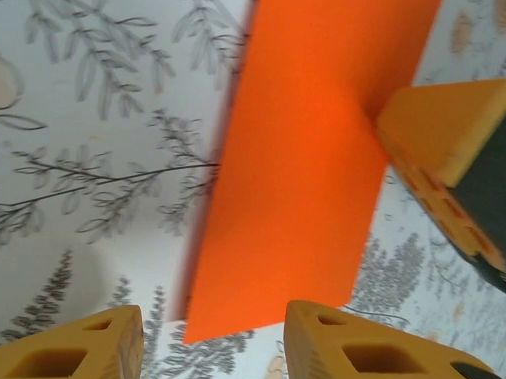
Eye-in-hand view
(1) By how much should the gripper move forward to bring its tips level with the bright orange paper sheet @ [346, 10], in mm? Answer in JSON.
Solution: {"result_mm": 69}
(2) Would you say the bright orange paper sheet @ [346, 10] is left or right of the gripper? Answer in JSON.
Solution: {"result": "right"}
